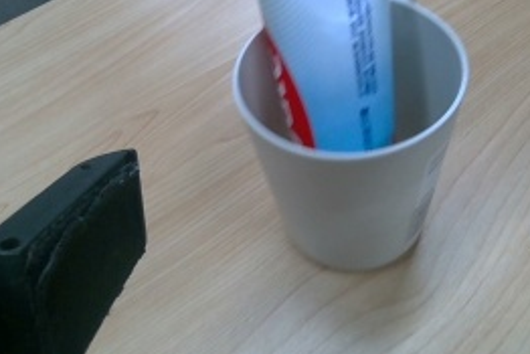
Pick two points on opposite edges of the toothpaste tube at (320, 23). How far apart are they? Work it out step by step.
True span: about 4.1 cm
Opposite edges: (266, 26), (389, 21)
Span in the image = sqrt((389 - 266)^2 + (26 - 21)^2) = 123 px
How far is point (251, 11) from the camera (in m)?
0.331
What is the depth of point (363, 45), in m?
0.143
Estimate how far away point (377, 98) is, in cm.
15.2
